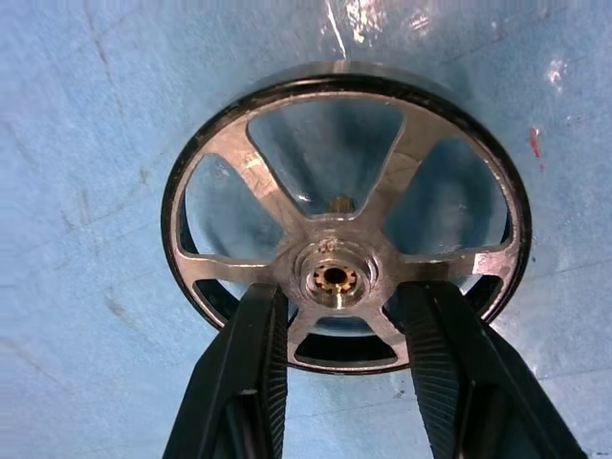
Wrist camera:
The z-distance from the camera to point <61, 167> is 117 millimeters.
Point <100, 179> sits 116 millimeters from the camera.
Depth comparison of point <100, 117> and point <326, 397>: the farther is point <326, 397>.
The real-world distance between point <326, 397> and point <129, 178> is approximately 106 millimeters.
A string stretched from point <114, 45> to point <100, 179> would measure 40 millimeters.
The estimated depth of point <114, 45> from the camera is 95 millimeters.
The Euclidean distance from point <100, 117> to point <61, 167> measures 25 millimeters.
